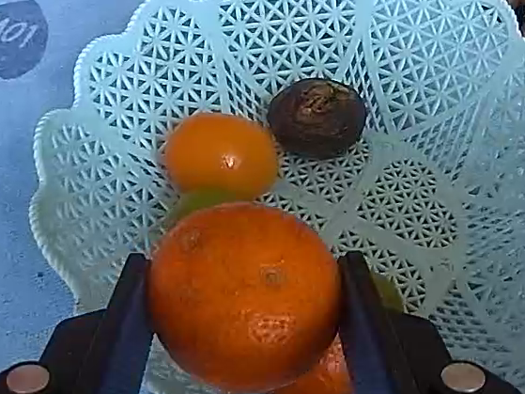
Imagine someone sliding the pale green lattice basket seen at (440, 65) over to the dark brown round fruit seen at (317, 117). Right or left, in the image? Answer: Left
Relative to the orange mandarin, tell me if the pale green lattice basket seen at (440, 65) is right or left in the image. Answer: Right
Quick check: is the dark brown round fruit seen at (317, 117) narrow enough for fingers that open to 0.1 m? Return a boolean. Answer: True
